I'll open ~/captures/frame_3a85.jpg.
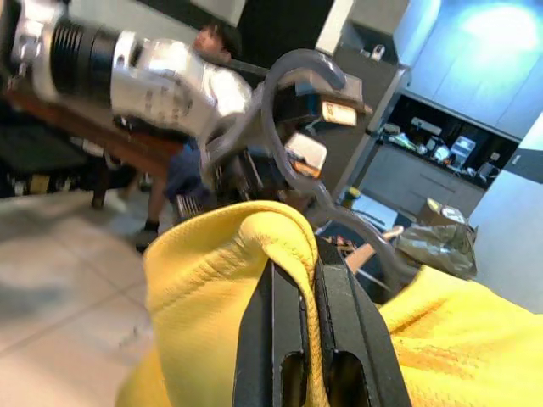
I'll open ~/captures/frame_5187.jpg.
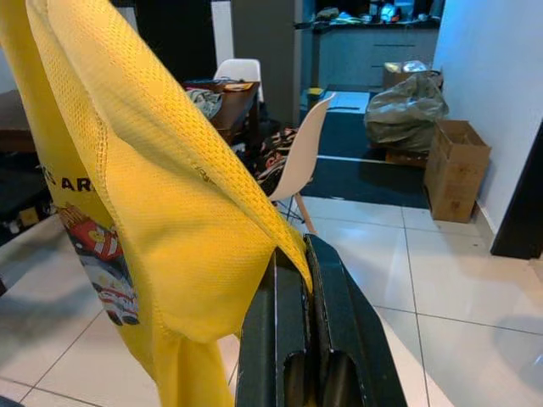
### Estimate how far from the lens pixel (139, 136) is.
~98 mm

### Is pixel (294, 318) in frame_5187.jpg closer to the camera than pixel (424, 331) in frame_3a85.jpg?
yes

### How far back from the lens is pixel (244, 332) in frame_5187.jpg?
~70 mm

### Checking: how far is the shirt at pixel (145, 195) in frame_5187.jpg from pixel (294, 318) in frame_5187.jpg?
~69 mm

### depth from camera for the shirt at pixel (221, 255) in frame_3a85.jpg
~113 mm

